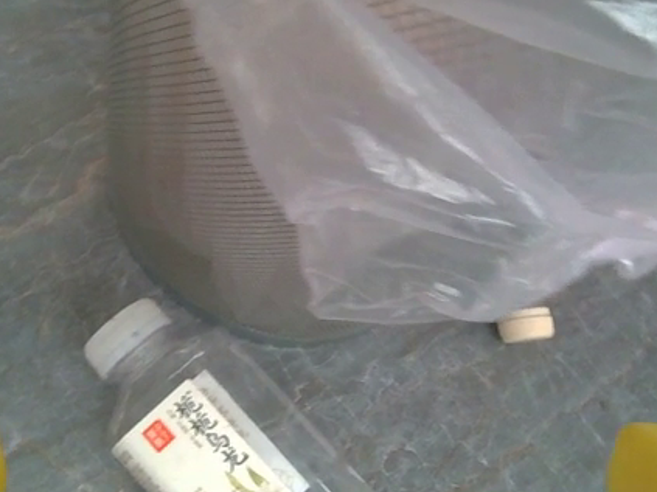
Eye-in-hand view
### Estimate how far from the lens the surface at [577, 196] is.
Close to 12.7 cm.

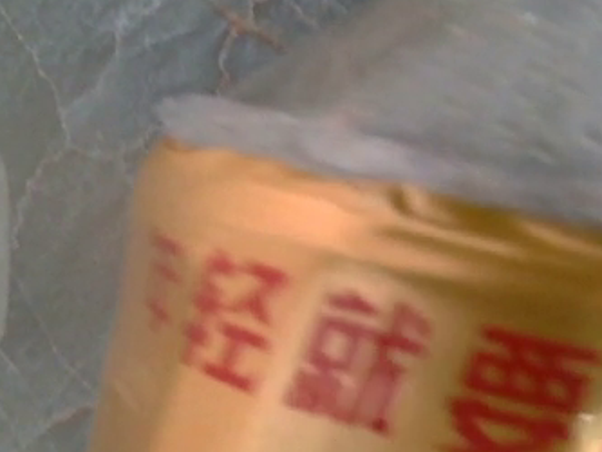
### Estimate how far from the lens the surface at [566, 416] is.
Close to 5.1 cm.

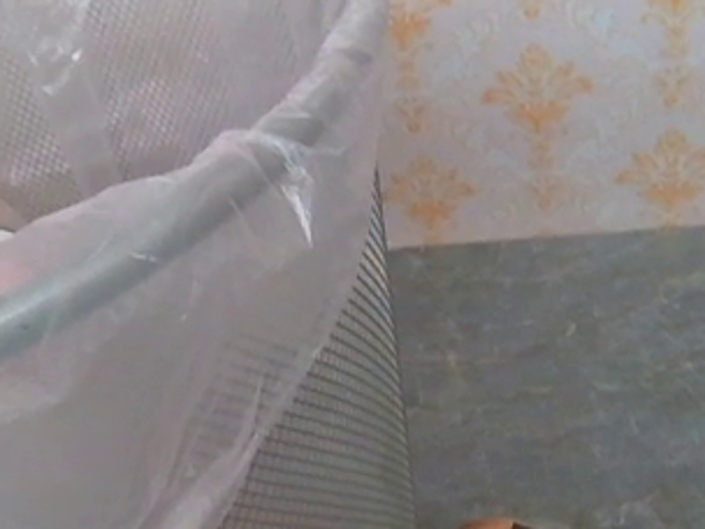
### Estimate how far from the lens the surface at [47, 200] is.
Close to 38.1 cm.

